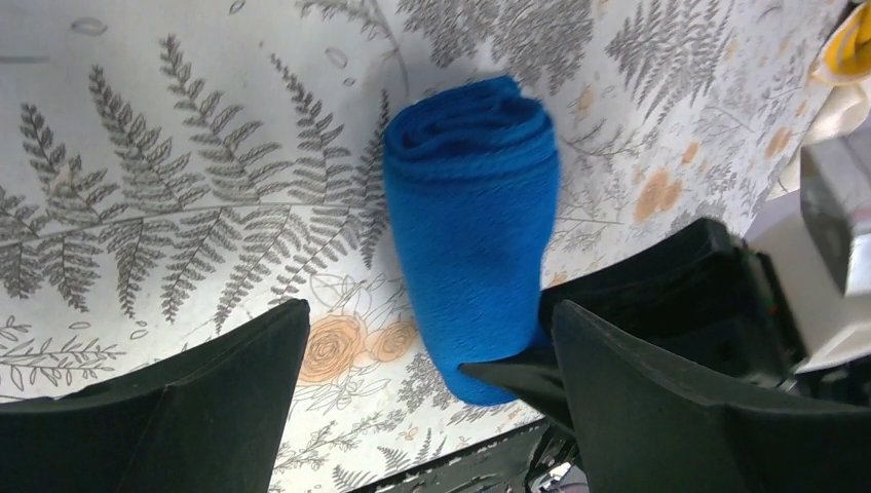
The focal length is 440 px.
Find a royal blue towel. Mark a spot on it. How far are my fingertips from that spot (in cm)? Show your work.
Where the fingertips would meet: pixel (429, 309), depth ≈ 14.9 cm
Royal blue towel: pixel (469, 143), depth ≈ 15.5 cm
Forward = object depth - fingertip depth = 15.5 - 14.9 = 0.6 cm
Right of the fingertips ≈ 1.4 cm
Down from the fingertips ≈ -5.7 cm
Total distance = √(forward² + right² + down²) = √(0.6² + 1.4² + (-5.7)²) = 5.9 cm
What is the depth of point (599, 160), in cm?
28.7
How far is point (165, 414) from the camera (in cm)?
7.1
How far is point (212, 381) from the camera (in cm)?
8.6
